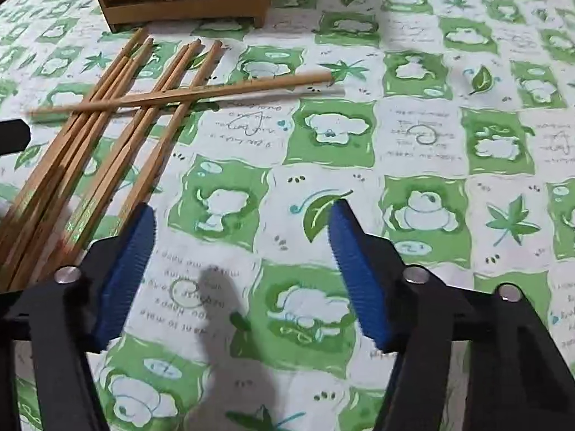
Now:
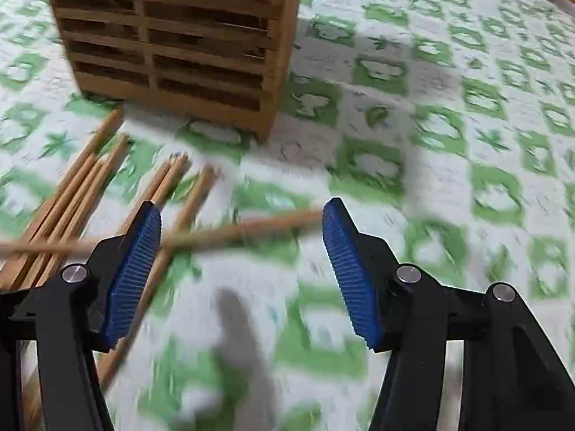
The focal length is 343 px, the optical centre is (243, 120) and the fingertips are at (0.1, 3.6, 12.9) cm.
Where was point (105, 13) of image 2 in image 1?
out of view
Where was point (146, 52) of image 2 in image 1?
out of view
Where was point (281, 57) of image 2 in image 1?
out of view
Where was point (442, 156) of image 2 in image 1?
[411, 15]
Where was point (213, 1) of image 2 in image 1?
out of view
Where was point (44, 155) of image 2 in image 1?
[85, 70]
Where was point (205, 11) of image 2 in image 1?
out of view
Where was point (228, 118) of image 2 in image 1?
[229, 10]
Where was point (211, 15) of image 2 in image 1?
out of view
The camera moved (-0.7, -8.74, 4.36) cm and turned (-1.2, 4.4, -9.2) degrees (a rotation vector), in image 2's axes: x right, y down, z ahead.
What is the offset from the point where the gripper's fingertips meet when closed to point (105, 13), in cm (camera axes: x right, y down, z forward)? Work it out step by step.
Match in image 1: out of view, so can't triangulate
Depth by eye ≈ 16.8 cm
Right of the camera ≈ -7.4 cm
Down from the camera ≈ -5.8 cm
From the fingertips = (right, down, depth) - fingertips = (-7.4, -5.8, 16.8) - (0.1, 3.6, 12.9) = (-7.5, -9.4, 3.9) cm
Between the fingers? no
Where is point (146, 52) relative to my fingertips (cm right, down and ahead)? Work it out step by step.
Match in image 1: out of view, so can't triangulate
Depth by eye ≈ 18.0 cm
Right of the camera ≈ -5.3 cm
Down from the camera ≈ -3.7 cm
From the fingertips = (right, down, depth) - fingertips = (-5.3, -3.7, 18.0) - (0.1, 3.6, 12.9) = (-5.4, -7.3, 5.1) cm
Between the fingers? no
